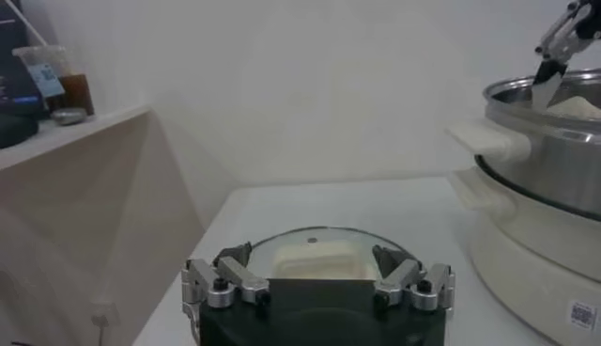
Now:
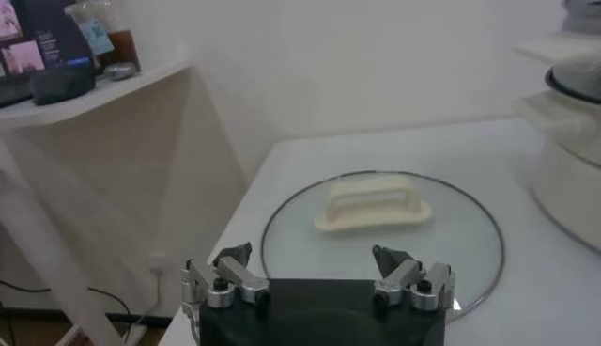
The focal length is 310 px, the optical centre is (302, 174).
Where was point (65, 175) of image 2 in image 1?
[0, 215]
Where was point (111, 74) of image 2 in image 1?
[58, 119]
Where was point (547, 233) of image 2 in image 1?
[481, 300]
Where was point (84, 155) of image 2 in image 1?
[25, 194]
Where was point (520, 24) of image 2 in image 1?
[460, 92]
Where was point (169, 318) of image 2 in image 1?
out of view
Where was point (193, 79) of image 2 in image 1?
[152, 124]
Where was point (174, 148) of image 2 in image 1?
[127, 190]
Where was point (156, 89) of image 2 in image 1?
[111, 131]
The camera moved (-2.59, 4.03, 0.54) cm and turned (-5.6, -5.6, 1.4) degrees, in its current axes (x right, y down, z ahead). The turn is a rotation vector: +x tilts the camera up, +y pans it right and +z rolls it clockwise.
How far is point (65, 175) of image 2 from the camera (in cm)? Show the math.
In image 1: (0, 215)
Lens distortion: small
With the camera's turn undone = (0, 215) rotated by (5.6, 5.6, -1.4) degrees = (57, 189)
Parallax in y = 189 - 175 = 14 px
Pixels from centre = 189 - 174 = 15 px
Depth = (focal length * move down - pixels from centre * move ahead) / parallax = (310 * 4.03 - 15 * 0.54) / 14 = (1249.3 - 8.1) / 14 = 1241.2 / 14 = 88.7 cm
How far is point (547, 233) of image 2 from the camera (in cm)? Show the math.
In image 1: (481, 300)
Lens distortion: small
With the camera's turn undone = (481, 300) rotated by (5.6, 5.6, -1.4) degrees = (520, 268)
Parallax in y = 268 - 233 = 35 px
Pixels from centre = 268 - 174 = 94 px
Depth = (focal length * move down - pixels from centre * move ahead) / parallax = (310 * 4.03 - 94 * 0.54) / 35 = (1249.3 - 50.76) / 35 = 1198.54 / 35 = 34.2 cm
